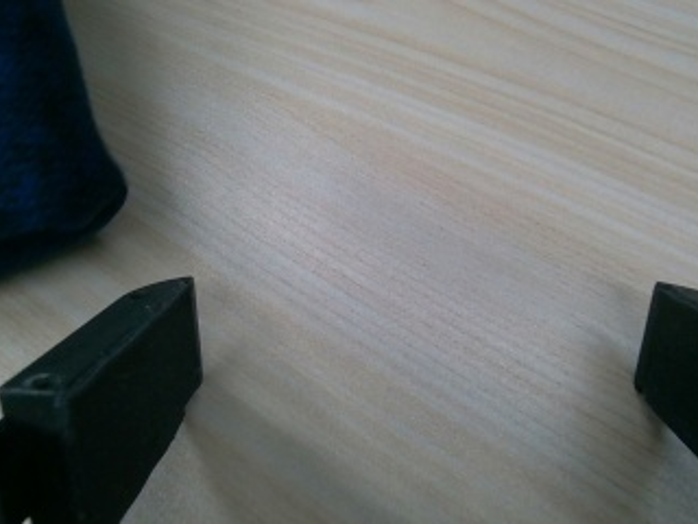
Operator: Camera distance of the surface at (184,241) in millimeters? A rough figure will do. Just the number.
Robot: 119
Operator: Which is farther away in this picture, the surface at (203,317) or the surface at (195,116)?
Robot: surface at (195,116)
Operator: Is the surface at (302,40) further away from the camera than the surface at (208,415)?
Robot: yes
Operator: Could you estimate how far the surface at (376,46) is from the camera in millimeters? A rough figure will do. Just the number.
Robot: 147
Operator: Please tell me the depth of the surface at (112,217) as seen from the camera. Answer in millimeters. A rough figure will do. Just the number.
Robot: 123
